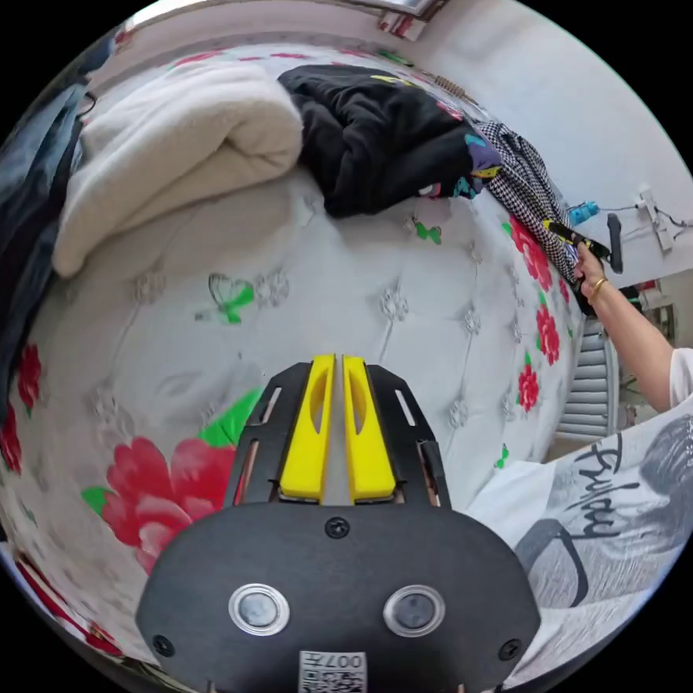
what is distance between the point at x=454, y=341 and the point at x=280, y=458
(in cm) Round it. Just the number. 17
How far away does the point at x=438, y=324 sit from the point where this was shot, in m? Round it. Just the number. 0.18
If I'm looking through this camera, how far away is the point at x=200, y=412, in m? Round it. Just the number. 0.10
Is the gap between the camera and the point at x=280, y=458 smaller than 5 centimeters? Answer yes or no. No
